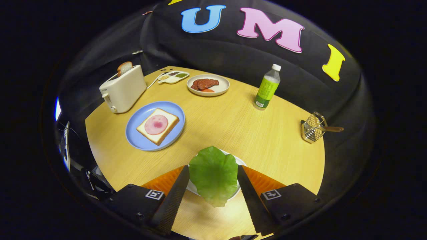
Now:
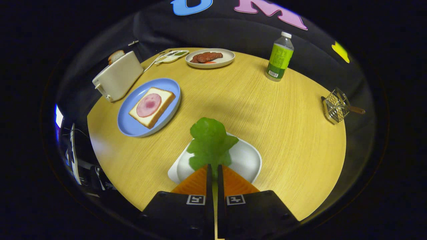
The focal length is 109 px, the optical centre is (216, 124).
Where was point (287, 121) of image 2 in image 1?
[267, 144]
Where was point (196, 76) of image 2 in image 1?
[196, 102]
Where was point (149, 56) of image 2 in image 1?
[150, 71]
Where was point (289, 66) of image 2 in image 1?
[275, 94]
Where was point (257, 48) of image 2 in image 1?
[251, 74]
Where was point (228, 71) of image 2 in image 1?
[223, 100]
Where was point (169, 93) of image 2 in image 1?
[175, 117]
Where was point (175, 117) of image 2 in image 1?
[179, 137]
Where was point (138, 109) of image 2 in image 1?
[146, 126]
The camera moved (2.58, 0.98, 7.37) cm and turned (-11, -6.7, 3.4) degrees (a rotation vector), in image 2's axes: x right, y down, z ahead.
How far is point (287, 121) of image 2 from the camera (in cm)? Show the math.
In image 1: (267, 144)
Lens distortion: too large to triangulate
Estimated depth ≈ 22.1 cm
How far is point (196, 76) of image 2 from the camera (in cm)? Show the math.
In image 1: (196, 102)
Lens distortion: too large to triangulate
Estimated depth ≈ 32.5 cm
